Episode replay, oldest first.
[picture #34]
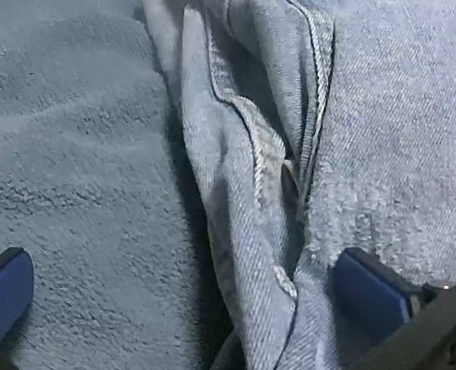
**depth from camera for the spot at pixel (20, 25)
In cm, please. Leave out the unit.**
25.1

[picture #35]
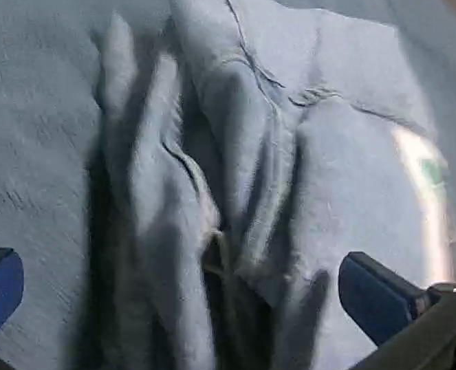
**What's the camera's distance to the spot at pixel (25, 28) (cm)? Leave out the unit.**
24.9

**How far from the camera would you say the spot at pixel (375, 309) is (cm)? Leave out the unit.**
12.3

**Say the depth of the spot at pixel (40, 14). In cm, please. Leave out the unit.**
25.8

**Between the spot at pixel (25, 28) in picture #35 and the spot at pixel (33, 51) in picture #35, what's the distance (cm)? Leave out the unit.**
1.5

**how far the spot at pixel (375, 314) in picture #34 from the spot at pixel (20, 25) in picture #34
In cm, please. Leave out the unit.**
23.2

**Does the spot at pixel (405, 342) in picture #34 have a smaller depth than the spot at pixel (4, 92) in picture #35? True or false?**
true

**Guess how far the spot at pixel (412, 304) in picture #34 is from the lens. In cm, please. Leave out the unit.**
10.6

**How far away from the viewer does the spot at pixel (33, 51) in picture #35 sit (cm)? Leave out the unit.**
24.9

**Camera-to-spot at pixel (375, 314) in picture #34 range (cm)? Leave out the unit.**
12.1

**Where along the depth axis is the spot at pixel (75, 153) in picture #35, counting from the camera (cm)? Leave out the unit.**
24.1

